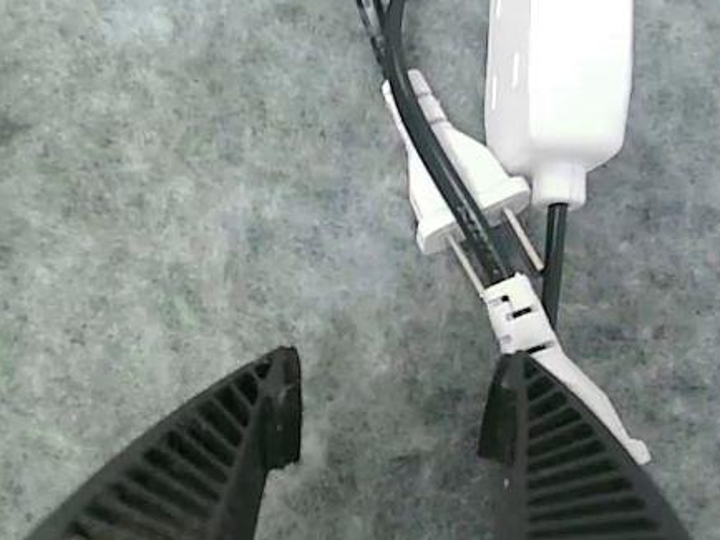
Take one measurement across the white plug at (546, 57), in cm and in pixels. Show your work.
Physical span ≈ 2.9 cm
Edges: (489, 55), (631, 62)
Apparent span = √((631 - 489)² + (62 - 55)²) = 142 px
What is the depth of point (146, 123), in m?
0.15
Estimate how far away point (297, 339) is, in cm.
14.4
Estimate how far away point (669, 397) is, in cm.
14.8
